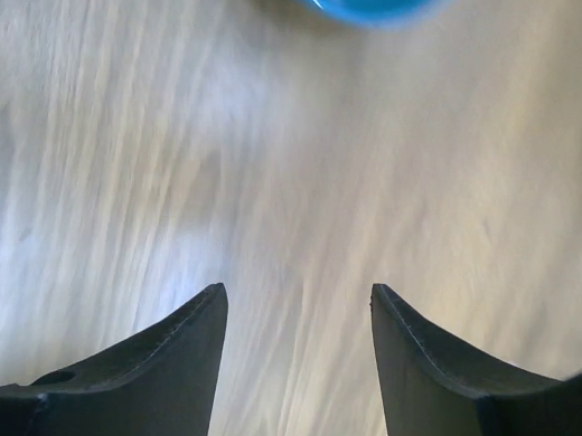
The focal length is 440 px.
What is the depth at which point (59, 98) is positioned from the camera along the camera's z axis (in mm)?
212

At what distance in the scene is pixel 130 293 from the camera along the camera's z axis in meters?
0.24

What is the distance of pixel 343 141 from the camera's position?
0.26m

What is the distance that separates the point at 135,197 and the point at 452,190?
0.648 feet

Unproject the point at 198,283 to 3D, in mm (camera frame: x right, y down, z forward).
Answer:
(-52, 37, 252)

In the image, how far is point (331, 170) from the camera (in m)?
0.26

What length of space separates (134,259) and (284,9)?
15.4 cm

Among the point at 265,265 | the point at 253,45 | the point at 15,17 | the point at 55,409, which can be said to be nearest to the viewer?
the point at 55,409

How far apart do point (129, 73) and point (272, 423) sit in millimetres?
229

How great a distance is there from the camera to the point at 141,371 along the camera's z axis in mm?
79

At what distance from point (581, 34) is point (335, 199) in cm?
21.0

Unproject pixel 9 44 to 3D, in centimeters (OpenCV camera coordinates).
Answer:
(-12.3, -7.6, 20.1)

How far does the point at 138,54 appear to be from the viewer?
8.56 inches

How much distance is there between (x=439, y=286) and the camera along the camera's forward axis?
12.03 inches

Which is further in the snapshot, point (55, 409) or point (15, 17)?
point (15, 17)

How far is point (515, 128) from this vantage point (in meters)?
0.29

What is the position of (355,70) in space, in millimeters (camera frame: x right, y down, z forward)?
(37, -84, 251)

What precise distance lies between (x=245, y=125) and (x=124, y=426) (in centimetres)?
18.9

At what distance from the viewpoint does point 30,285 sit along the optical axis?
22.6 cm

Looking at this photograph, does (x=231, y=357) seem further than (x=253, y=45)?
Yes

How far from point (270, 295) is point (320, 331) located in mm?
45

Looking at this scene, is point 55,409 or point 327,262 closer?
point 55,409

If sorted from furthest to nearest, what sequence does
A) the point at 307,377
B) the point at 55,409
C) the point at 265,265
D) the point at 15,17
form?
the point at 307,377 → the point at 265,265 → the point at 15,17 → the point at 55,409
